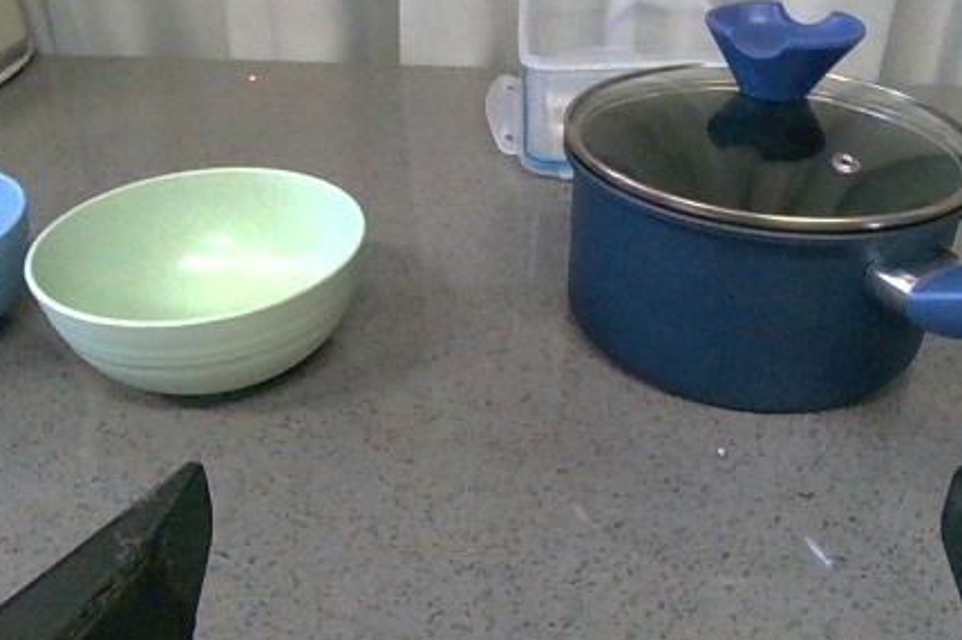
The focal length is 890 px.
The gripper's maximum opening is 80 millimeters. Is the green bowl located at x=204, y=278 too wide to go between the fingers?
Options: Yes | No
Yes

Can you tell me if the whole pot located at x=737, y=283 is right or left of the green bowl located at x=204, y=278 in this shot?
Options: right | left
right

